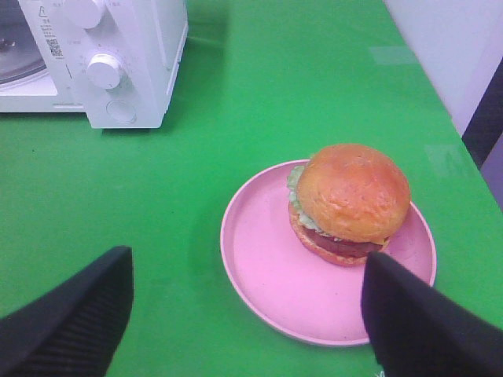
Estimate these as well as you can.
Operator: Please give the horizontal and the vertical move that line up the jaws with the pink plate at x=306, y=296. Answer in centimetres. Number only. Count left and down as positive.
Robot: (-5.6, 16.8)
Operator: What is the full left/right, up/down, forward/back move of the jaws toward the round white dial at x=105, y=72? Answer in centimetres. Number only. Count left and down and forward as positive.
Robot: (15.5, -2.0, 35.3)
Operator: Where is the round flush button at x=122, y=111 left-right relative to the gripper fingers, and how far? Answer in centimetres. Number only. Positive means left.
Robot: 15.5
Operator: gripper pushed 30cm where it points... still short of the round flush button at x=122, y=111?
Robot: yes
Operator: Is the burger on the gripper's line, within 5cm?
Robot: no
